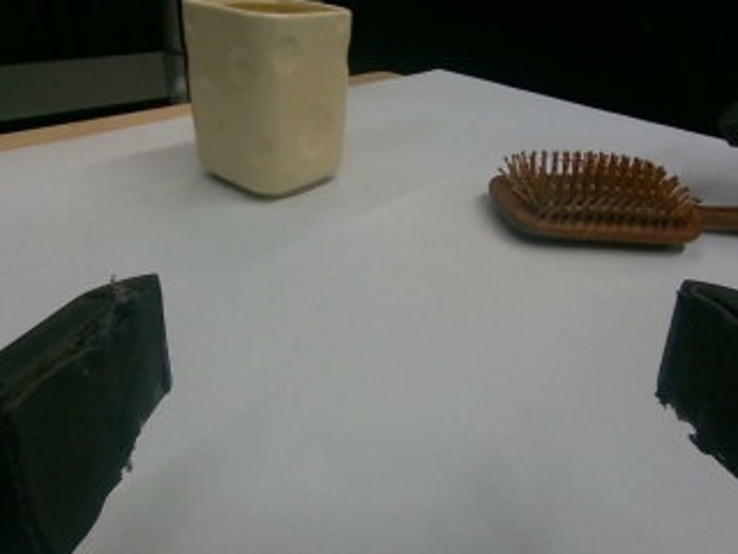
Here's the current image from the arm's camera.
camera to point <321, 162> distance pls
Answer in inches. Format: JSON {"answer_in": 13.3}
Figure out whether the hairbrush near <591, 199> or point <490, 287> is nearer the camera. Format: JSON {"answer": "point <490, 287>"}
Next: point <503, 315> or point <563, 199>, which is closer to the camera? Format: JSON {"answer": "point <503, 315>"}
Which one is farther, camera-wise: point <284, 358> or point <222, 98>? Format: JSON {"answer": "point <222, 98>"}
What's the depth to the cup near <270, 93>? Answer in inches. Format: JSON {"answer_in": 11.1}
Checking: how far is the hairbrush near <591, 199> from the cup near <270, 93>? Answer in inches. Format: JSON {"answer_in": 7.9}
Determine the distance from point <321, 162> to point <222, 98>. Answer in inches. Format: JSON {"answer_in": 2.9}
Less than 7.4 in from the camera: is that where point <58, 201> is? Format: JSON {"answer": false}
